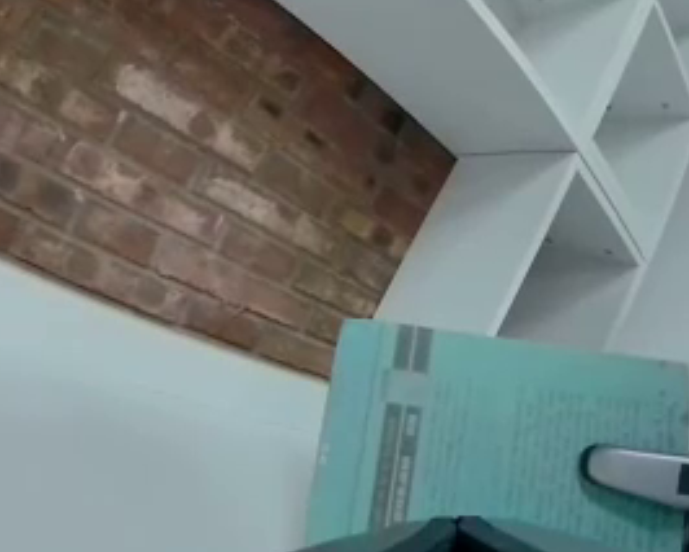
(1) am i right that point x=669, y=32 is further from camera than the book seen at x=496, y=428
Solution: yep
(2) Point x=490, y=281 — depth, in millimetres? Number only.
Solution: 434
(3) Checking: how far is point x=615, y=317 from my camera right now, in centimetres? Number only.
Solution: 52.7
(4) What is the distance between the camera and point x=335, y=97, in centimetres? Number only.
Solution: 59.7
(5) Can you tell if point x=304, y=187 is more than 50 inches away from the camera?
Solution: nope
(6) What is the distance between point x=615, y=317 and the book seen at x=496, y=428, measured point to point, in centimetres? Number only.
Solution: 46.3
